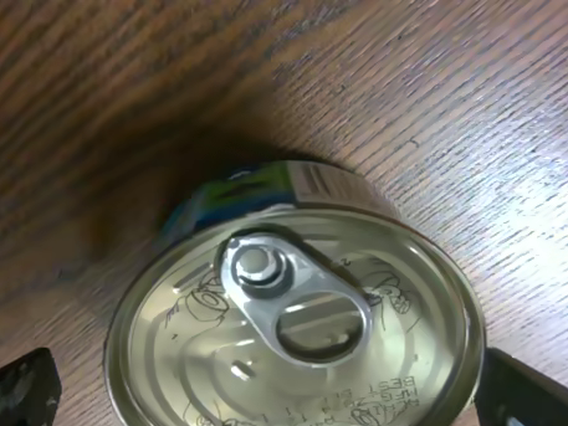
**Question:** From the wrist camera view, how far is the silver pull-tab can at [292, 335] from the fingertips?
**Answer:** 1.9 cm

